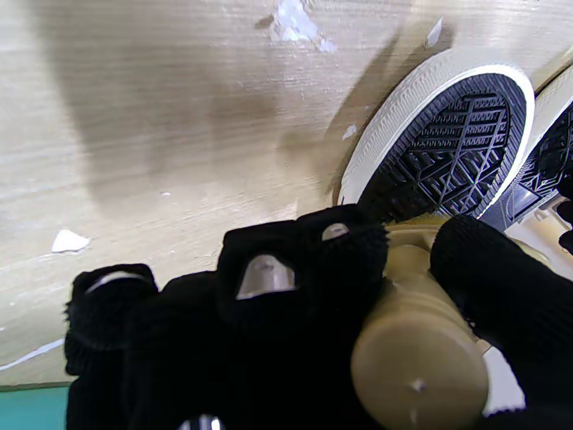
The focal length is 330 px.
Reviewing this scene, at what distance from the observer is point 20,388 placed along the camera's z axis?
19.1 centimetres

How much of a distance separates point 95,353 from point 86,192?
65 millimetres

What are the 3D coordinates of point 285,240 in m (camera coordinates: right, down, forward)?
(0.000, 0.005, 0.063)

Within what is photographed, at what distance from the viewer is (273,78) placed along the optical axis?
4.76 inches

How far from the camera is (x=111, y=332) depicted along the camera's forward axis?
6.6 centimetres

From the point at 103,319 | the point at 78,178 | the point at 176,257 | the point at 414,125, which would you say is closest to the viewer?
the point at 103,319

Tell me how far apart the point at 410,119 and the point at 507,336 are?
0.341 ft

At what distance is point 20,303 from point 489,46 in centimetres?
27.8

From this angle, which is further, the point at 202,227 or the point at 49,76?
the point at 202,227

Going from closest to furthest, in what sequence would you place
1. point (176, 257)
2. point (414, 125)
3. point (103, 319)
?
point (103, 319), point (414, 125), point (176, 257)

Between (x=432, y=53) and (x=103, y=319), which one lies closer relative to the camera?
(x=103, y=319)

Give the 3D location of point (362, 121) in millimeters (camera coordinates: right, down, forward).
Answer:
(41, -51, 178)

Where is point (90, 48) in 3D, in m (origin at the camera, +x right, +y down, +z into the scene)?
(-0.050, -0.042, 0.080)

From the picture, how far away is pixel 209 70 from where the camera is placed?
104 mm

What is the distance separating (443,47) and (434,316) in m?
0.160

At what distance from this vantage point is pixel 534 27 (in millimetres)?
207

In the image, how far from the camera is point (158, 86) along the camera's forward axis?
98mm

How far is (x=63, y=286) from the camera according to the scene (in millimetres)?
145

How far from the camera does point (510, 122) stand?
154 mm

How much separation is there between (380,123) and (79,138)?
12.6cm

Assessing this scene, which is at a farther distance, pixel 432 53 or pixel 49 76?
pixel 432 53

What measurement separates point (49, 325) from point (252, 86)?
0.156m

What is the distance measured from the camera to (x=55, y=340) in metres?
0.175
